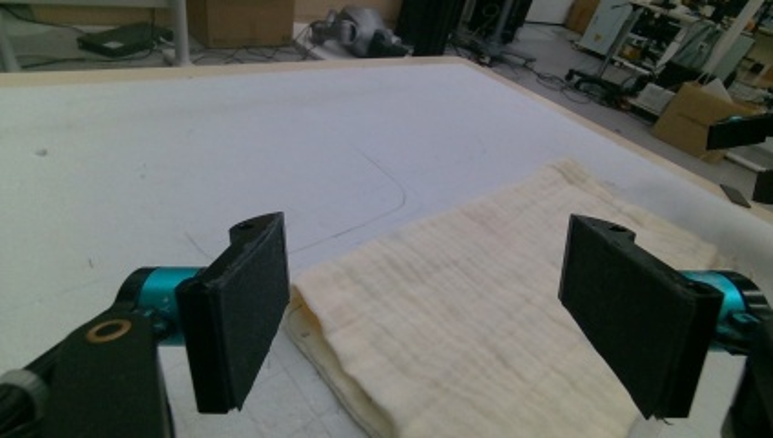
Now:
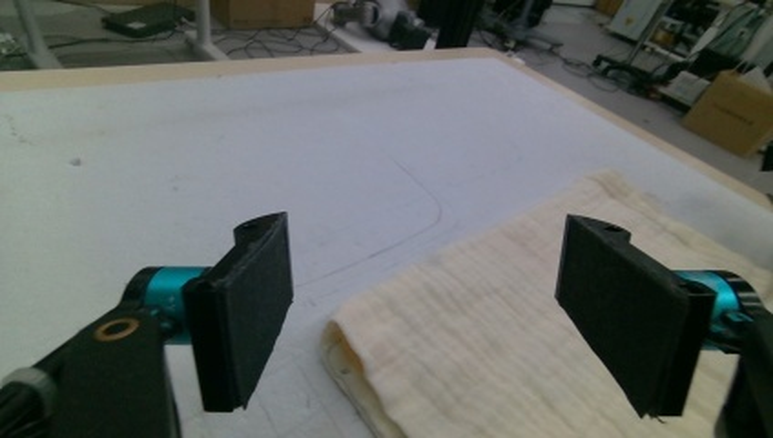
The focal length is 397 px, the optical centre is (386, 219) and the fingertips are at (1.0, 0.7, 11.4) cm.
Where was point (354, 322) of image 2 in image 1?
[314, 288]
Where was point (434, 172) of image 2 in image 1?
[400, 162]
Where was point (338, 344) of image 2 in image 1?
[298, 308]
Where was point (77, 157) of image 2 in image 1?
[43, 148]
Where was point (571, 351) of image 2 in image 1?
[526, 315]
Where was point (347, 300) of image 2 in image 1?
[307, 268]
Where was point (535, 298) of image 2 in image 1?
[492, 269]
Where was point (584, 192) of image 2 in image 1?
[543, 178]
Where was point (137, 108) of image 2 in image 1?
[107, 105]
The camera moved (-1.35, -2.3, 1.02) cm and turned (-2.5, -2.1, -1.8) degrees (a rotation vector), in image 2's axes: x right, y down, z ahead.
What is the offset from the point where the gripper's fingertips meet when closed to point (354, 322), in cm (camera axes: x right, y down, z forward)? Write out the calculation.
Match in image 1: (314, 288)
Lens distortion: small
Corrected for the turn = (314, 288) rotated by (2.5, 2.1, 1.8) degrees = (328, 268)
Disparity in y = 268 - 322 = -54 px
Pixels from centre = 268 - 219 = 49 px
Depth = (focal length * move down - pixels from centre * move ahead) / disparity = (397 * (-2.3) - 49 * 1.02) / (-54) = (-913.1 - 49.98) / (-54) = -963.08 / (-54) = 17.8 cm
Right of the camera = (x - centre x) * depth / focal length = (354 - 386) * 17.8 / 397 = -1.4 cm
Down from the camera = (y - centre y) * depth / focal length = (322 - 219) * 17.8 / 397 = 4.6 cm
Offset = (right, down, depth) - fingertips = (-1.4, 4.6, 17.8) - (1.0, 0.7, 11.4) = (-2.4, 3.9, 6.4) cm
If I closed now, would that point be between the fingertips? no
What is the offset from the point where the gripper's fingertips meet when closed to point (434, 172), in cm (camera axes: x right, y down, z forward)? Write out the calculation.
Match in image 1: (400, 162)
Lens distortion: small
Corrected for the turn = (400, 162) rotated by (2.5, 2.1, 1.8) degrees = (417, 145)
Disparity in y = 145 - 172 = -27 px
Pixels from centre = 145 - 219 = -74 px
Depth = (focal length * move down - pixels from centre * move ahead) / disparity = (397 * (-2.3) - (-74) * 1.02) / (-27) = (-913.1 - (-75.48)) / (-27) = -837.62 / (-27) = 31.0 cm
Right of the camera = (x - centre x) * depth / focal length = (434 - 386) * 31.0 / 397 = 3.7 cm
Down from the camera = (y - centre y) * depth / focal length = (172 - 219) * 31.0 / 397 = -3.7 cm
Offset = (right, down, depth) - fingertips = (3.7, -3.7, 31.0) - (1.0, 0.7, 11.4) = (2.7, -4.4, 19.6) cm
If I closed now, would that point be between the fingertips? no
